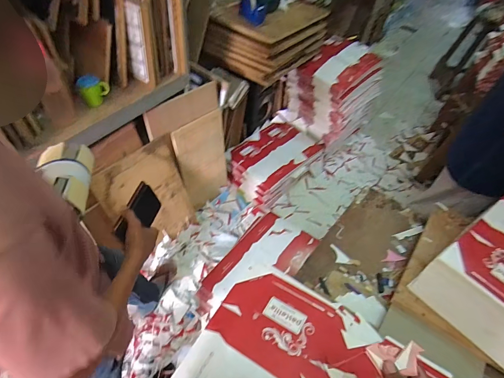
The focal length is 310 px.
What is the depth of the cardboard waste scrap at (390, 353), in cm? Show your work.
Edges: (366, 350), (417, 360)
True span: about 7.4 cm
Apparent span = sqrt((417 - 366)^2 + (360 - 350)^2) = 52 px
Distance from the camera = focal length * true span / apparent span = 310 * 7.4 / 52 = 44.1 cm
